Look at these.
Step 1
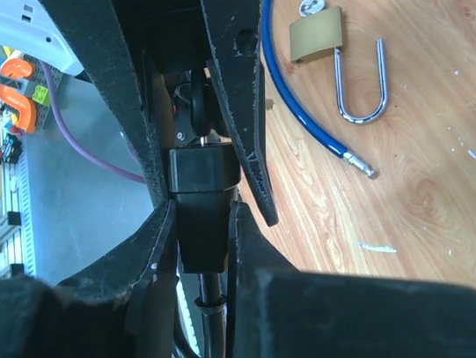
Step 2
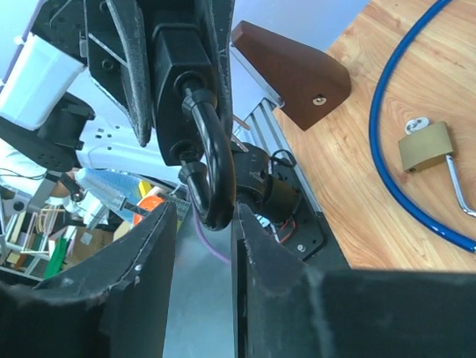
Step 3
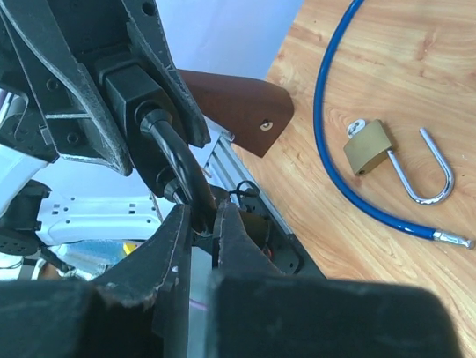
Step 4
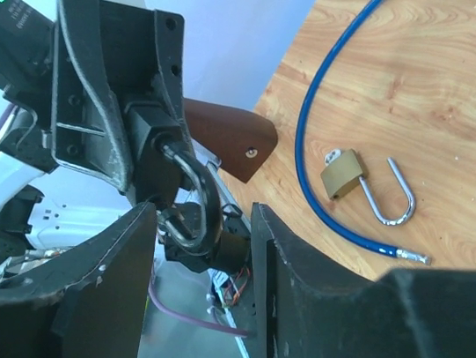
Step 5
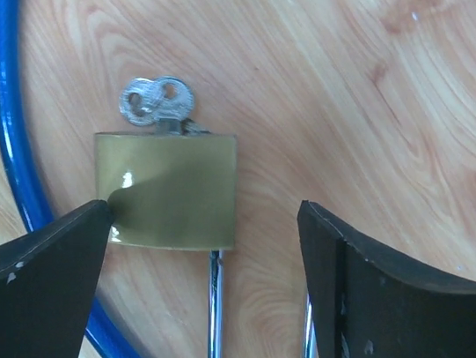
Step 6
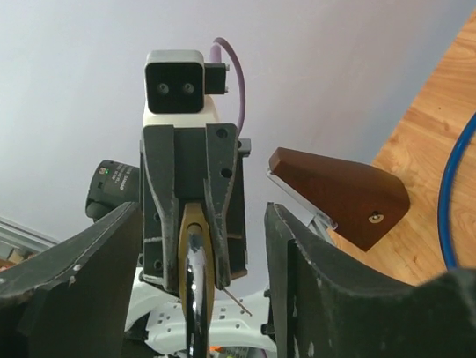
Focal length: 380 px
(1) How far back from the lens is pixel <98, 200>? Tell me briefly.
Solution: 0.319 m or so.
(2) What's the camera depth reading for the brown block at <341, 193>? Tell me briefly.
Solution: Somewhere near 0.555 m.
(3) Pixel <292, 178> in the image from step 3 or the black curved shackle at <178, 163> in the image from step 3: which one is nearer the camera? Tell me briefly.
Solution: The black curved shackle at <178, 163> in the image from step 3, I think.
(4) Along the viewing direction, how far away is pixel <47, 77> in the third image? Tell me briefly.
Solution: It's 0.187 m away.
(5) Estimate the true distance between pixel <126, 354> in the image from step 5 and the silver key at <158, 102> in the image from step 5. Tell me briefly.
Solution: 0.109 m or so.
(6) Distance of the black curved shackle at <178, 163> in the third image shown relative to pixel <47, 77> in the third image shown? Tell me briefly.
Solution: ~0.105 m
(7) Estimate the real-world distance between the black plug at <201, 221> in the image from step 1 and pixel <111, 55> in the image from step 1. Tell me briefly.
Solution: My estimate is 0.063 m.
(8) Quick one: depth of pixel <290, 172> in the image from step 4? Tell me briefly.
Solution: That's 0.607 m.
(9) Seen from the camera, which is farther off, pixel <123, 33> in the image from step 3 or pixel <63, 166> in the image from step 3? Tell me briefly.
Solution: Pixel <63, 166> in the image from step 3, it's more distant.
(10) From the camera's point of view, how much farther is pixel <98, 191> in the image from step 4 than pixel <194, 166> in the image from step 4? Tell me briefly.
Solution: It's 0.644 m deeper.
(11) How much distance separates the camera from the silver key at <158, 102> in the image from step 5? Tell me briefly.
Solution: 0.155 m from the camera.
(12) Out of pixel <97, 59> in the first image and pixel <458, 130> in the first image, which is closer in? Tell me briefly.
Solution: It looks like pixel <97, 59> in the first image is nearer.
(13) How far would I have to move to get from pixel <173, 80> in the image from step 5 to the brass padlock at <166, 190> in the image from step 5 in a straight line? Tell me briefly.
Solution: It's about 0.046 m.
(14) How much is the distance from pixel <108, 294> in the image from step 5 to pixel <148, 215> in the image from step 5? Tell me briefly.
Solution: Estimated: 0.050 m.
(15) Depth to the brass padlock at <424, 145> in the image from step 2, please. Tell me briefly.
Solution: 0.446 m or so.
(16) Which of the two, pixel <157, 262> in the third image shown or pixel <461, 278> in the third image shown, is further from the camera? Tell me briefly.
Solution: Looks like pixel <461, 278> in the third image shown.
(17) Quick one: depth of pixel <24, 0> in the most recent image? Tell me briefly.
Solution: I'd estimate 0.583 m.
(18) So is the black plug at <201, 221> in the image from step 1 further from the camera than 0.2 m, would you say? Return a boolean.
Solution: False
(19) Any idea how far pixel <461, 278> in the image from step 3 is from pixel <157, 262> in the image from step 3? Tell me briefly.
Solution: About 0.338 m.
